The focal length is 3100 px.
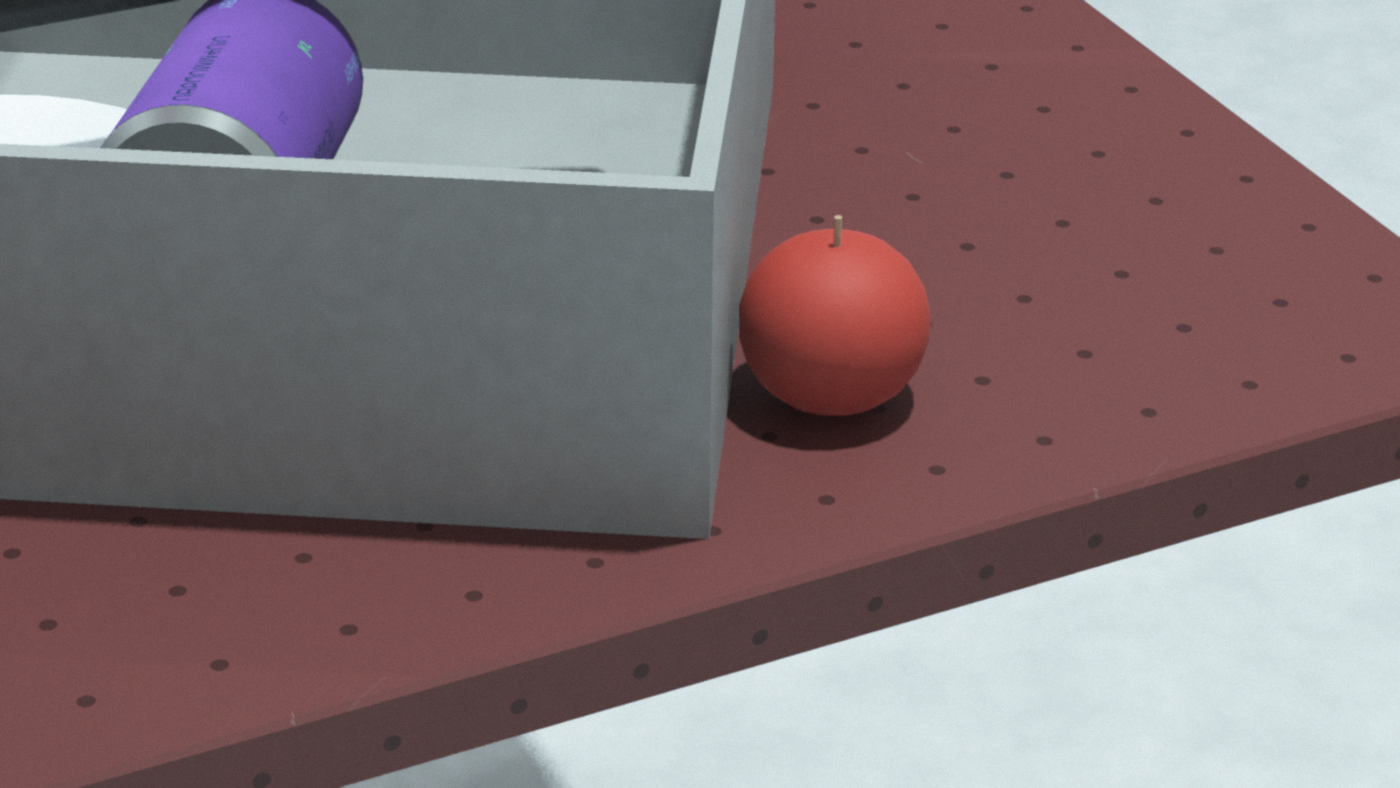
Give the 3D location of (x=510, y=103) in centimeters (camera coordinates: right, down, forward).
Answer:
(-7.1, -10.9, 116.8)

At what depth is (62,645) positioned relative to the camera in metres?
0.890

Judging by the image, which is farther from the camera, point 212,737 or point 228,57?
point 228,57

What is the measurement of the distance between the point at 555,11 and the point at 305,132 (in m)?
0.198

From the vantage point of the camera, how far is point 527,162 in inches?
44.45

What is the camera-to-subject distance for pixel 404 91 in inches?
46.27

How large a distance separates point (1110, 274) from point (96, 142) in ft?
1.190

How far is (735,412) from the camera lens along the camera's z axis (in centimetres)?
99.6

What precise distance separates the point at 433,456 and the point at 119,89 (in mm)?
313

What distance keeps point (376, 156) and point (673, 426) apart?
0.855 ft

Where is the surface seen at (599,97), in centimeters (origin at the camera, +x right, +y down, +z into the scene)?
(-3.8, -11.2, 117.3)

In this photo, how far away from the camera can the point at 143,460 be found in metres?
0.939

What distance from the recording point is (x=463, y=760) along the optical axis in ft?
6.591

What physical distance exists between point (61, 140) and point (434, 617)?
0.302m

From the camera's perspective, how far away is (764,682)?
2080 mm

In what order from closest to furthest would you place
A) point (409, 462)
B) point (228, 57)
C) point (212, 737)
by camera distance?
point (212, 737) < point (409, 462) < point (228, 57)

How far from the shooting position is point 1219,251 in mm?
1085

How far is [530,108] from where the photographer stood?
1.165m

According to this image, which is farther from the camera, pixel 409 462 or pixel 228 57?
pixel 228 57

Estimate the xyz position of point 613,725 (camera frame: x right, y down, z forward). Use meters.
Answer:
(-0.057, 0.218, 2.040)

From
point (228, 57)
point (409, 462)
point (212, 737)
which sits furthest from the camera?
point (228, 57)

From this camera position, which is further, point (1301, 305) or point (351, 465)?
point (1301, 305)

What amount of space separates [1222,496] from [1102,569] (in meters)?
1.217
